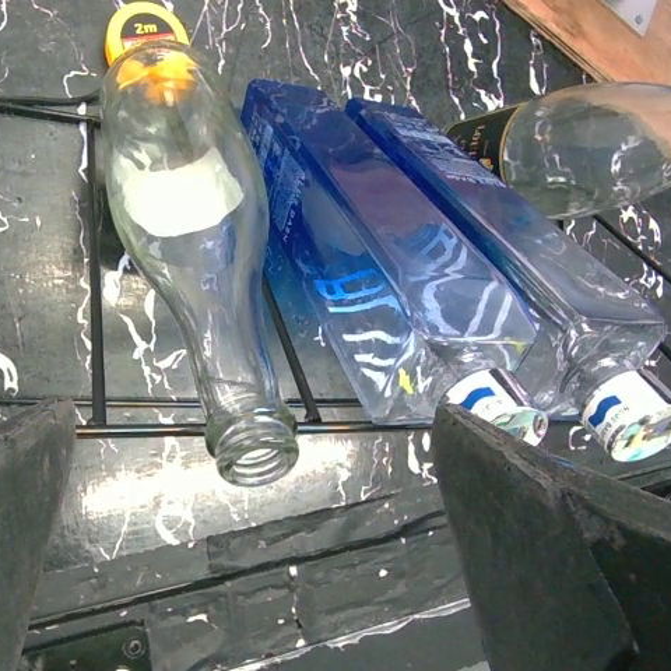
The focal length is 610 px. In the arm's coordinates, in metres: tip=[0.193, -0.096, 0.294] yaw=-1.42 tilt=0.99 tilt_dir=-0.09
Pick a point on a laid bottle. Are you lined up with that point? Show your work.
Laid bottle: at (425, 320)
Spot straight below the gripper: (112, 392)
Gap right in the picture: about 0.088 m
Gap up in the picture: about 0.031 m
Picture right, in the arm's axes = (cos(yaw), sin(yaw)) = (cos(-1.42), sin(-1.42)) = (0.150, -0.989)
Picture up, in the arm's axes = (-sin(yaw), cos(yaw)) = (0.989, 0.150)
Move = gap right * picture right + gap up * picture up = 0.088 * (0.150, -0.989) + 0.031 * (0.989, 0.150) = (0.044, -0.082) m
Target = tip + move = (0.193, -0.096) + (0.044, -0.082) = (0.237, -0.178) m
Length of the move = sqrt(0.044^2 + (-0.082)^2) = 0.093 m
Lined up (within 0.02 m)? 0.093 >= 0.02, so no
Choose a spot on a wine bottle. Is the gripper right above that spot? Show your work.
Wine bottle: at (603, 143)
Spot straight below the gripper: (112, 392)
Gap right in the picture: about 0.246 m
Gap up in the picture: about 0.144 m
Picture right, in the arm's axes = (cos(yaw), sin(yaw)) = (cos(-1.42), sin(-1.42)) = (0.150, -0.989)
Picture up, in the arm's axes = (-sin(yaw), cos(yaw)) = (0.989, 0.150)
Move = gap right * picture right + gap up * picture up = 0.246 * (0.150, -0.989) + 0.144 * (0.989, 0.150) = (0.179, -0.222) m
Target = tip + move = (0.193, -0.096) + (0.179, -0.222) = (0.372, -0.318) m
Length of the move = sqrt(0.179^2 + (-0.222)^2) = 0.285 m
Lined up (within 0.02 m)? 0.285 >= 0.02, so no
